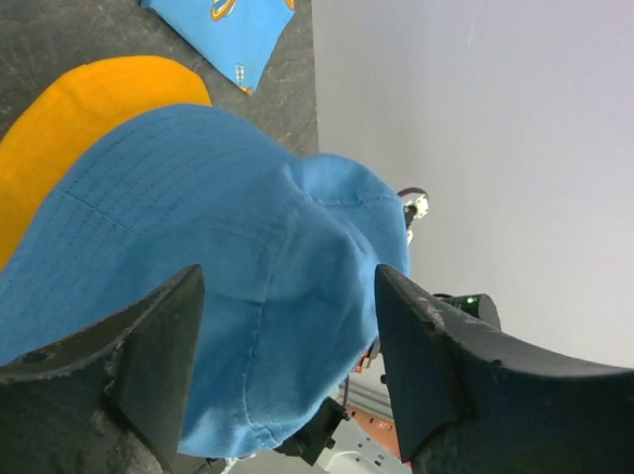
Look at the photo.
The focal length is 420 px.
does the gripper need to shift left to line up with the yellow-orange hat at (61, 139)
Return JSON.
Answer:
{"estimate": true}
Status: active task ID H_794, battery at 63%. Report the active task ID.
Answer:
The active task ID is H_794.
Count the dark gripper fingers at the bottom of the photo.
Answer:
Two gripper fingers
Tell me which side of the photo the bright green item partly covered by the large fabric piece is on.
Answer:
The partly covered item is on the left, but it is yellow-orange, not green.
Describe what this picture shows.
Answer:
A dark gripper is positioned around a blue stitched fabric item that looks like a hat, with a yellow-orange item beneath it, a lighter blue item on a dark grey surface, and some equipment by a pale wall.
